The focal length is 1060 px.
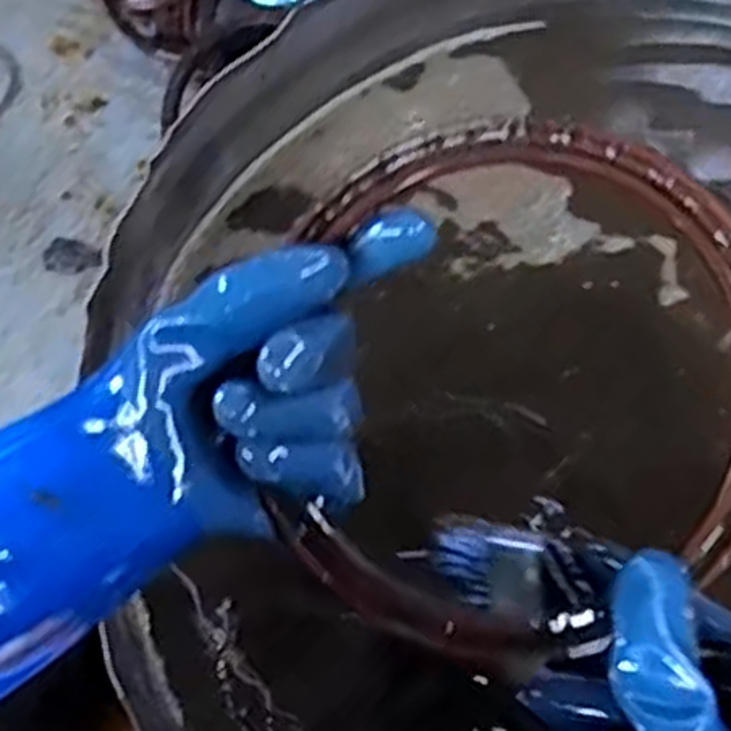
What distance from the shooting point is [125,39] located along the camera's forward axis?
1.068 metres

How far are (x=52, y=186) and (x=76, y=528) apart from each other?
67.0 centimetres

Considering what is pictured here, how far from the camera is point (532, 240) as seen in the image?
603 mm

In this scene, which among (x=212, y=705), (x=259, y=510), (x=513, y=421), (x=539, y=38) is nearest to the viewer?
(x=259, y=510)

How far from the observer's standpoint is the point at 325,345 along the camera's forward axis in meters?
0.357

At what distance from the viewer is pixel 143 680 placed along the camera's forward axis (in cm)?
49.9

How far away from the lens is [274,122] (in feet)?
2.001

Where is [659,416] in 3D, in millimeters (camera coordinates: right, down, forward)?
(153, 27, 550)

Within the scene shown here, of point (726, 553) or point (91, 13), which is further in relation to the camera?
point (91, 13)

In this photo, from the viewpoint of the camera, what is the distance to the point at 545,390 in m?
0.563

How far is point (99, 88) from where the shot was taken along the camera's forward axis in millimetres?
1044

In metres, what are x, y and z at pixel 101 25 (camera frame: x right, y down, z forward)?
(-0.262, -0.337, 1.074)

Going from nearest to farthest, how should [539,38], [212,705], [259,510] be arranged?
1. [259,510]
2. [212,705]
3. [539,38]

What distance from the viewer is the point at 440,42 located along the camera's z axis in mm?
657

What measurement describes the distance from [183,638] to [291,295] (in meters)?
0.216

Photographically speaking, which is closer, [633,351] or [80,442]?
[80,442]

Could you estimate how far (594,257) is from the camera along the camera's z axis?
59.4 centimetres

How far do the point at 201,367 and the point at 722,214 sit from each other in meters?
0.190

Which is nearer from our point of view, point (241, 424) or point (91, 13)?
point (241, 424)

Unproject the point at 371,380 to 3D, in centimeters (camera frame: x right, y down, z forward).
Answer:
(0.3, 0.8, 56.6)

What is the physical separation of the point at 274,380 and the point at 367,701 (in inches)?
8.21

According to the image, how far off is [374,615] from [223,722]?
142 millimetres

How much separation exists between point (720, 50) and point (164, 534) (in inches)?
19.05
